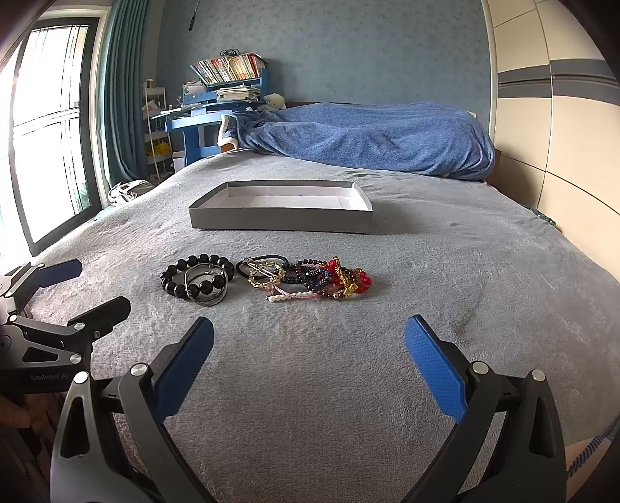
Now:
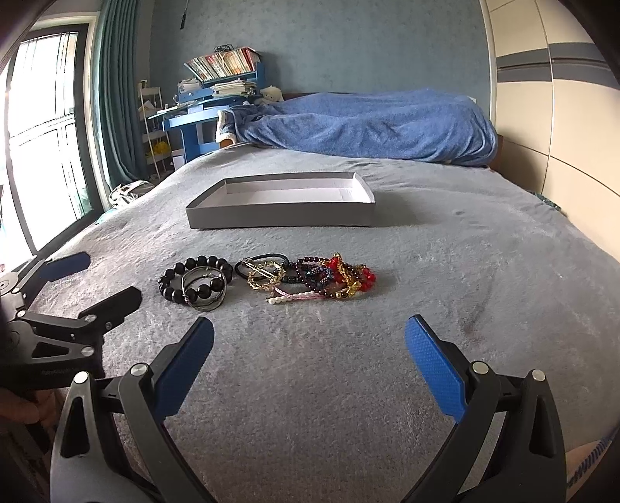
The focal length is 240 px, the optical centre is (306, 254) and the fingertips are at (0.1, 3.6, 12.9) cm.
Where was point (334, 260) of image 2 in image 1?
[332, 263]
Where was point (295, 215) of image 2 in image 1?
[294, 219]
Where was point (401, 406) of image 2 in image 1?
[394, 399]
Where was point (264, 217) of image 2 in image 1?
[265, 220]
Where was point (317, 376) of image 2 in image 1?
[315, 369]
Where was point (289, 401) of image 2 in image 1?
[288, 391]
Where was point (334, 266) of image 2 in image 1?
[332, 268]
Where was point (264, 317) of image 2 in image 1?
[264, 314]
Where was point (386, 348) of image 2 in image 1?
[380, 345]
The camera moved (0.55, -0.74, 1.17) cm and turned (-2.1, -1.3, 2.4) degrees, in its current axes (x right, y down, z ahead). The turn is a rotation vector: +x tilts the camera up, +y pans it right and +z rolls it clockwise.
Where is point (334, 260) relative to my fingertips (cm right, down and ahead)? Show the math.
Match in image 1: (332, 263)
Lens distortion: small
Without the rotation = (332, 263) rotated by (2.1, 1.3, -2.4) degrees = (338, 253)
Disparity in y = 253 - 260 = -7 px, too small to triangulate
Depth by eye ≈ 24.1 cm
Right of the camera = (x - centre x) · depth / focal length = (334 - 306) · 24.1 / 240 = 2.8 cm
Down from the camera = (y - centre y) · depth / focal length = (260 - 254) · 24.1 / 240 = 0.6 cm
From the fingertips = (right, down, depth) - fingertips = (2.8, 0.6, 24.1) - (0.1, 3.6, 12.9) = (2.7, -3.0, 11.2) cm
Between the fingers? no
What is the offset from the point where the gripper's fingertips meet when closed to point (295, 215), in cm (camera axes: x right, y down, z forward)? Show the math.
Match in image 1: (294, 219)
Lens distortion: small
Without the rotation = (294, 219) rotated by (2.1, 1.3, -2.4) degrees = (298, 210)
Disparity in y = 210 - 215 = -5 px, too small to triangulate
Depth by eye ≈ 33.7 cm
Right of the camera ≈ -1.7 cm
Down from the camera ≈ -5.6 cm
From the fingertips = (right, down, depth) - fingertips = (-1.7, -5.6, 33.7) - (0.1, 3.6, 12.9) = (-1.8, -9.2, 20.8) cm
Between the fingers? no
